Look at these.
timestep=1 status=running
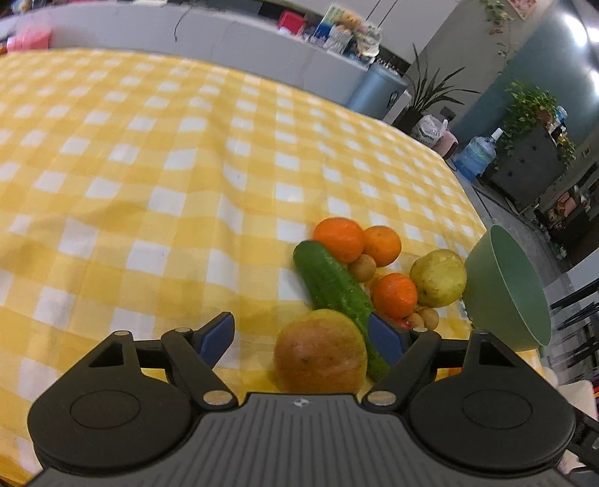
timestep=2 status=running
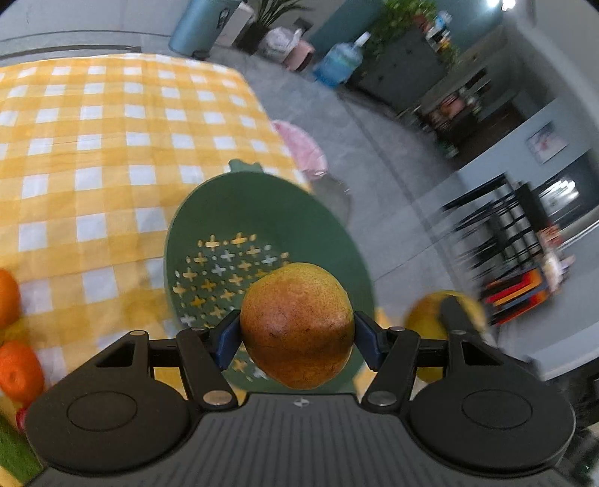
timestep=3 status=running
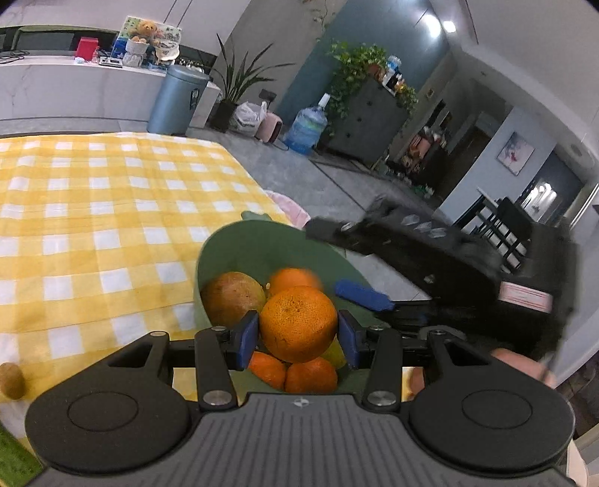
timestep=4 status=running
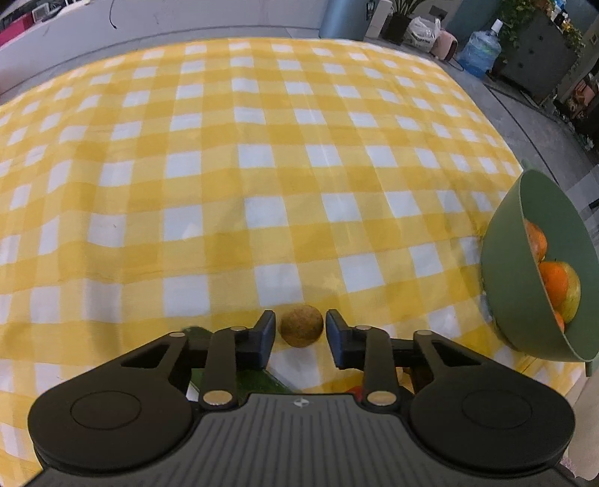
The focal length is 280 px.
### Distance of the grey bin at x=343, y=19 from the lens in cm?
~101.3 cm

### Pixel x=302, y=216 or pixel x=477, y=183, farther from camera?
pixel x=477, y=183

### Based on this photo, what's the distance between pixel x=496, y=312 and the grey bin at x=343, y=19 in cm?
~144.4 cm

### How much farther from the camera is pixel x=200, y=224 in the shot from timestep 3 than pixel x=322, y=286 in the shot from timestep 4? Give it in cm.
14.9 cm

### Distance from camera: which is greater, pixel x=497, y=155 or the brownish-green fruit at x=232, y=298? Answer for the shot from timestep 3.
pixel x=497, y=155

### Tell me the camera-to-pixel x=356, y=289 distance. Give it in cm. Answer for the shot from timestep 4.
~19.4 cm

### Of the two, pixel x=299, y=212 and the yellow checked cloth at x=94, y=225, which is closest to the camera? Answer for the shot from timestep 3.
the yellow checked cloth at x=94, y=225

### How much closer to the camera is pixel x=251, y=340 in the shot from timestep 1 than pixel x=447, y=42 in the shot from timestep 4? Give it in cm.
112.3 cm

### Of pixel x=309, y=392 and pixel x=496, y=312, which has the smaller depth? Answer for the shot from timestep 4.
pixel x=309, y=392

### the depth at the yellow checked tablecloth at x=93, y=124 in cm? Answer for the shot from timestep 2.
~21.8 cm

